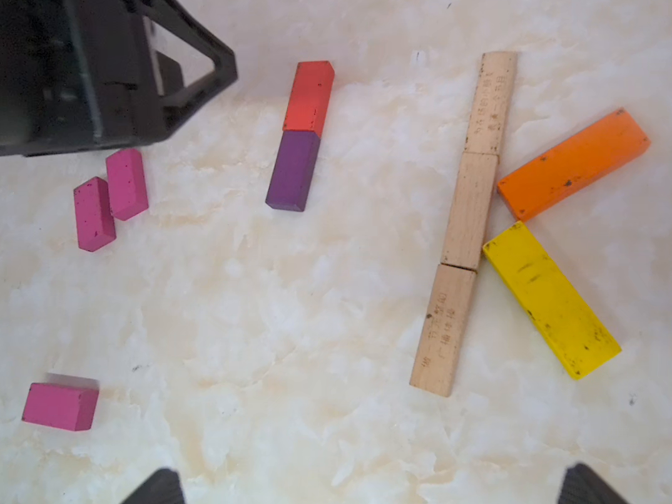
The horizontal direction the magenta painted block at (94, 218) must move in the image to reach the orange block at (612, 143) is right.
toward the yellow block at (582, 343), the camera-relative depth direction for the magenta painted block at (94, 218): closer
The gripper backs away from the yellow block at (582, 343) by moving to the left.
the on-screen vertical direction for getting the yellow block at (582, 343) to the orange block at (612, 143) is up
